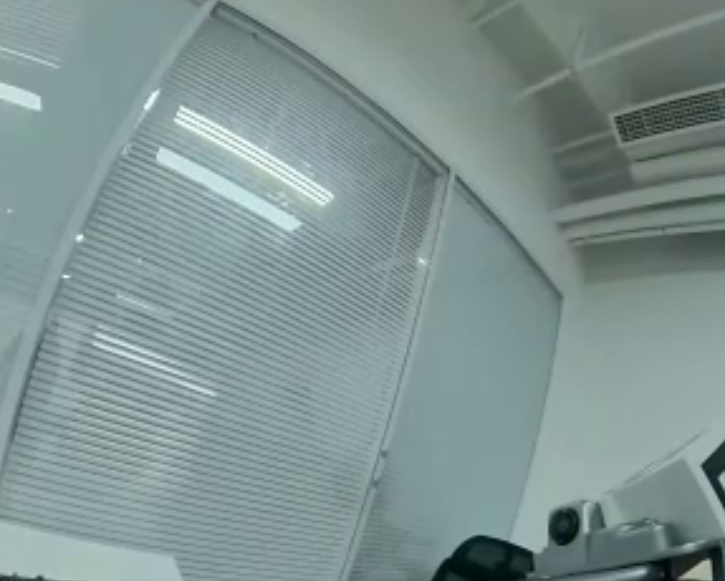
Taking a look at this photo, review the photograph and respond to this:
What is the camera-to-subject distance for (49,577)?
0.37m

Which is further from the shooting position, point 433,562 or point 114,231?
point 433,562

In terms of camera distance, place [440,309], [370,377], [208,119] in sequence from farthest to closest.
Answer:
1. [440,309]
2. [370,377]
3. [208,119]

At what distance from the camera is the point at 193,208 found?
943 mm

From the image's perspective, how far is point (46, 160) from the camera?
2.414 ft

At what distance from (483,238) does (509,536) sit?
4.513 ft

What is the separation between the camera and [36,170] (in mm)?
717

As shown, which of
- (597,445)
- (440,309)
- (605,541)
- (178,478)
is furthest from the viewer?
(597,445)

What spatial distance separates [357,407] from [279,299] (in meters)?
0.41

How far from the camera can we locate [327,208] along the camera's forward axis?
1210 millimetres

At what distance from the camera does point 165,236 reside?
0.88 metres

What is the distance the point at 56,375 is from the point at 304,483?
0.71 metres

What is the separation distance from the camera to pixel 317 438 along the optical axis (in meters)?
1.01

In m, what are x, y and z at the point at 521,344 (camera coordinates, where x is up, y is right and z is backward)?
(-0.220, 0.743, -1.777)

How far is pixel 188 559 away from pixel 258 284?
0.75m

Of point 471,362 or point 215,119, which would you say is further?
point 471,362

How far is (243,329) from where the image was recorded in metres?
0.95

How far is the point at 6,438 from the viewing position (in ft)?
1.75

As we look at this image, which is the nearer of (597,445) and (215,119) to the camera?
(215,119)

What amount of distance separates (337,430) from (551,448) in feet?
4.22

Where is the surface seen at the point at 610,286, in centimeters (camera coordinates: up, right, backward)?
(9.8, 141.4, -215.4)

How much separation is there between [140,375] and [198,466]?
0.872ft

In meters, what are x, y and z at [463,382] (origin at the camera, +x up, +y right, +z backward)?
(-0.336, 0.395, -1.453)
